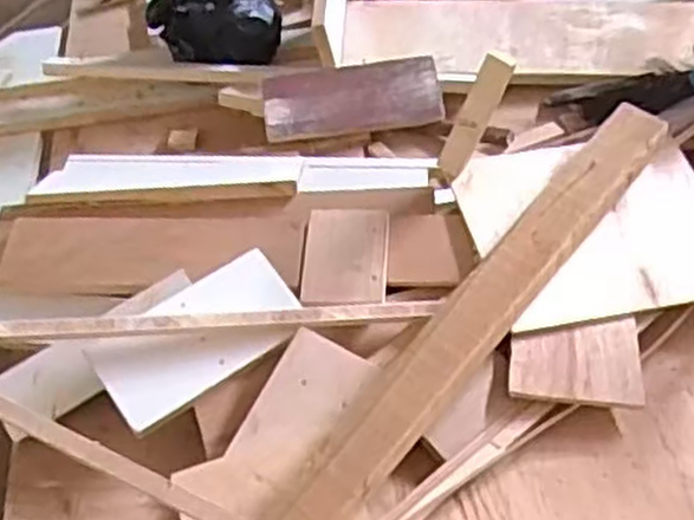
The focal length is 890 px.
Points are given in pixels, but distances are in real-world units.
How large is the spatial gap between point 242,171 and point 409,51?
1.113 feet

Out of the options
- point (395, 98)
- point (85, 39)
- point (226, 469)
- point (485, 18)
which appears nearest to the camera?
point (226, 469)

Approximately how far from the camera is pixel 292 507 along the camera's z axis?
697 millimetres

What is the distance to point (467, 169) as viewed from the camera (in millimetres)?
959

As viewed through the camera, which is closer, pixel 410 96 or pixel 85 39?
pixel 410 96

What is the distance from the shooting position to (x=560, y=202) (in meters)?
0.87

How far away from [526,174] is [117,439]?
1.635ft

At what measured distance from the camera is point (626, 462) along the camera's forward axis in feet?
2.59

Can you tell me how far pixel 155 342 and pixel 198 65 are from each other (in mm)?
574

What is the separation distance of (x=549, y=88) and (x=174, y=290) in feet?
1.95

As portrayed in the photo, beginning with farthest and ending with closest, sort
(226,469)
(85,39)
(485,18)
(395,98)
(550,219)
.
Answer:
(85,39) > (485,18) > (395,98) > (550,219) > (226,469)

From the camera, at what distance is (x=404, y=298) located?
0.88 meters

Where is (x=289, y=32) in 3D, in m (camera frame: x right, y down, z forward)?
(-0.082, -0.322, 1.257)

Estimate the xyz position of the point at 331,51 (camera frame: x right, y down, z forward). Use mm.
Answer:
(-21, -280, 1192)

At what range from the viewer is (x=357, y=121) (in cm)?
112.4

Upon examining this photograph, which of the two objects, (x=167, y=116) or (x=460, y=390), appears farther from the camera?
(x=167, y=116)

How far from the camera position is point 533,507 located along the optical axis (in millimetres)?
764

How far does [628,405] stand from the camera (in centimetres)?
80.4

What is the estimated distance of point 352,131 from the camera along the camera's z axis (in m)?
1.12

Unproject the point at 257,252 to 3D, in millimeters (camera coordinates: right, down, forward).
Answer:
(-90, -8, 892)

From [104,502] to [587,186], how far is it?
546 mm

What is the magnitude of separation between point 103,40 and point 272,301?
751 mm
